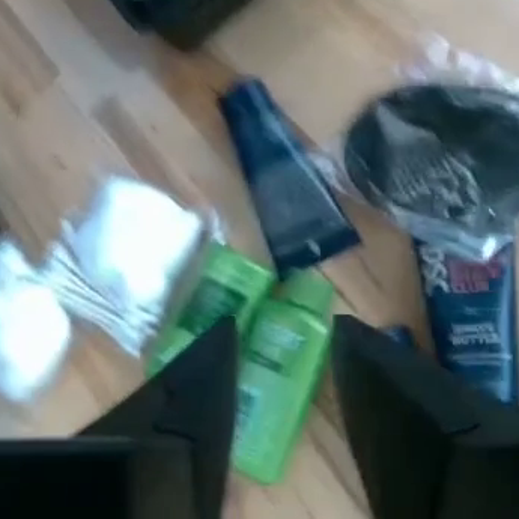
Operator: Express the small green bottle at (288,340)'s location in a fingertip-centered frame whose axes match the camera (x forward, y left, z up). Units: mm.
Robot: (118, -9, -24)
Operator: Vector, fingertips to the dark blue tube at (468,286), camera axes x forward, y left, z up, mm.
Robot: (106, -88, 2)
